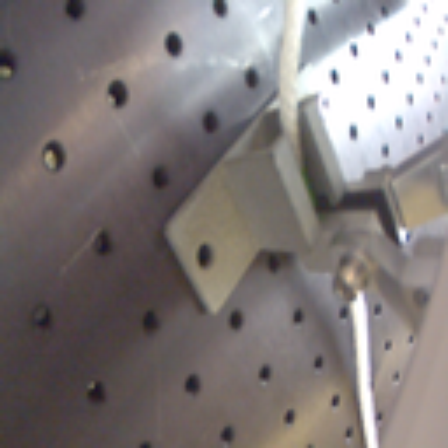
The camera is 4.2in above the table.
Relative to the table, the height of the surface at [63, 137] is 0.0in.
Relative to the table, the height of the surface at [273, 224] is 0.6in.
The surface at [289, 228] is 0.9in above the table.
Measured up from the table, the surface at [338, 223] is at 1.3in.
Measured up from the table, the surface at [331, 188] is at 1.1in.
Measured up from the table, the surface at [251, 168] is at 0.7in.
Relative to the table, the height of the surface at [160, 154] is 0.0in.
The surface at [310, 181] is 0.7in above the table.
